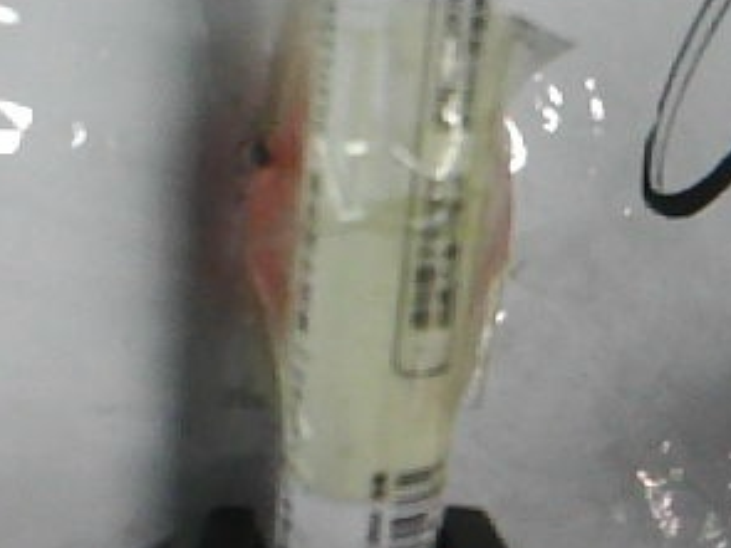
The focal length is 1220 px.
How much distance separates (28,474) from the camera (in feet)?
0.358

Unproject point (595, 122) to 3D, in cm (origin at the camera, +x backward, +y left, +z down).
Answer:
(-14.6, -2.8, -1.8)

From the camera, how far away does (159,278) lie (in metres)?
0.113

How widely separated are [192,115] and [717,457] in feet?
0.324

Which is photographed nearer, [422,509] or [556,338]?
[422,509]

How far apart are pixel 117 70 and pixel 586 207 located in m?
0.064

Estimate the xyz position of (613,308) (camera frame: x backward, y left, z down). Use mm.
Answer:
(-154, -31, 4)

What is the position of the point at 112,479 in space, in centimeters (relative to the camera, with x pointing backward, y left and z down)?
(-11.4, 2.4, 1.9)

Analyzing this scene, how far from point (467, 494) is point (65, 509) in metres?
0.052

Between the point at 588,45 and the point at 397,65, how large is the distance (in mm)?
56

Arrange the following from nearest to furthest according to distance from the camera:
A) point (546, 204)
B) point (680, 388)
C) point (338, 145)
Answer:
point (338, 145), point (546, 204), point (680, 388)

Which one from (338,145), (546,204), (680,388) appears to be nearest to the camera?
(338,145)

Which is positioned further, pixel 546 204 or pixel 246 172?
pixel 546 204

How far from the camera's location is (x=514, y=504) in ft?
0.495

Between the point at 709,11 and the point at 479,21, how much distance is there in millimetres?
70

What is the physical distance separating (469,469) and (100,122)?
0.063 m

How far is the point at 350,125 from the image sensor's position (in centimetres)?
9.5

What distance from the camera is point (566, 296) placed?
0.488ft

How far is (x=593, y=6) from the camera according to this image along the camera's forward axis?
0.142 metres

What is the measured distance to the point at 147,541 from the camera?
11.7cm

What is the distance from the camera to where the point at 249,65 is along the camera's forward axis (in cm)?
11.3

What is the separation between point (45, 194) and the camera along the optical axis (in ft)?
0.348

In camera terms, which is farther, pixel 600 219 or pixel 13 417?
pixel 600 219
